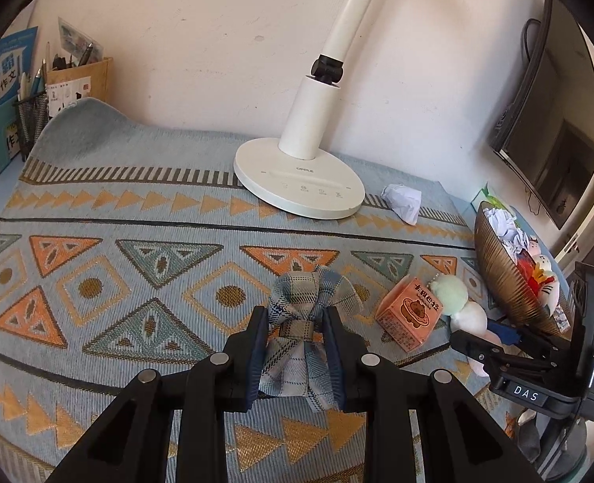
Q: How far from the plaid bow seen at x=311, y=299 is the spot at pixel x=207, y=330? Tell me briefly.
A: About 6.6 centimeters.
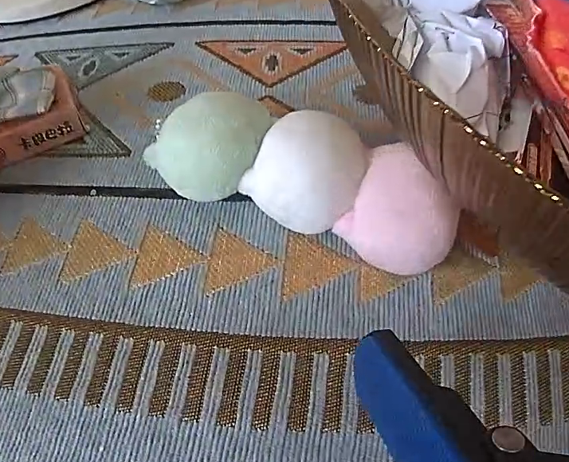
Q: How far from the brown packet seen at x=39, y=122 is the spot at pixel x=310, y=328? Tell me briefly.
A: About 14.2 centimeters.
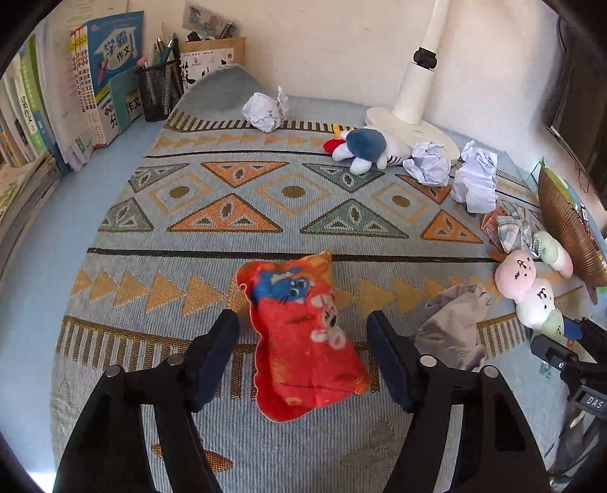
Q: How far from the pen holder seen at x=158, y=89 is the patterned mat seen at x=266, y=197? Tell me briefly.
A: About 28.5 centimeters.
